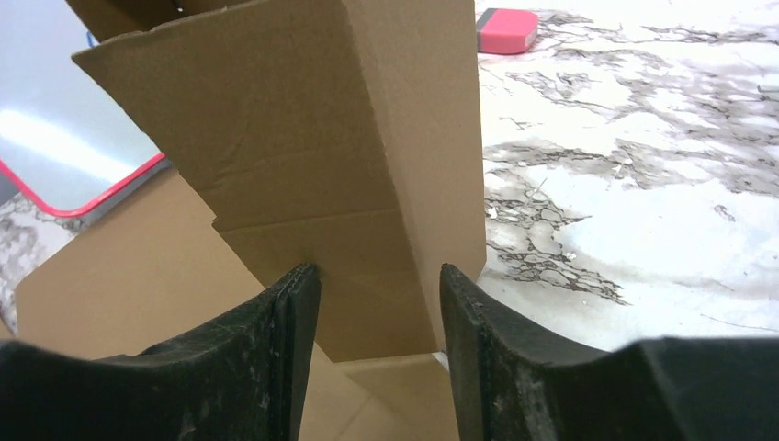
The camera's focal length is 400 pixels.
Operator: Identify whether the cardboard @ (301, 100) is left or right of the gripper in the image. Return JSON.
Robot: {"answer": "left"}
